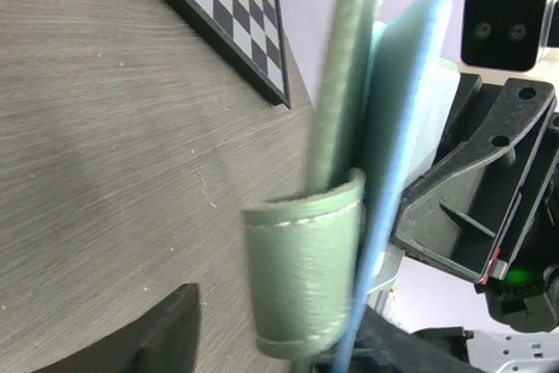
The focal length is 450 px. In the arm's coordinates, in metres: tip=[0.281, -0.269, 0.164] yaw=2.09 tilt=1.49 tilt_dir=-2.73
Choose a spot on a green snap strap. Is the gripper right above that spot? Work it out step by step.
Green snap strap: pixel (300, 230)
Spot straight below the gripper: (9, 366)
Gap right in the picture ~ -0.055 m (measured parallel to the ground, though from here the point appears right of the landing spot)
Gap up in the picture ~ -0.022 m (measured parallel to the ground, though from here the point appears above the landing spot)
Picture right, in the arm's axes = (cos(yaw), sin(yaw)) = (cos(2.09), sin(2.09)) = (-0.496, 0.868)
Picture up, in the arm's axes = (-sin(yaw), cos(yaw)) = (-0.868, -0.496)
Move = gap right * picture right + gap up * picture up = -0.055 * (-0.496, 0.868) + (-0.022) * (-0.868, -0.496) = (0.046, -0.037) m
New position = tip + move = (0.281, -0.269) + (0.046, -0.037) = (0.327, -0.306) m
Length of the move = sqrt(0.046**2 + (-0.037)**2) = 0.059 m
Lined up (within 0.02 m)? 0.059 >= 0.02, so no
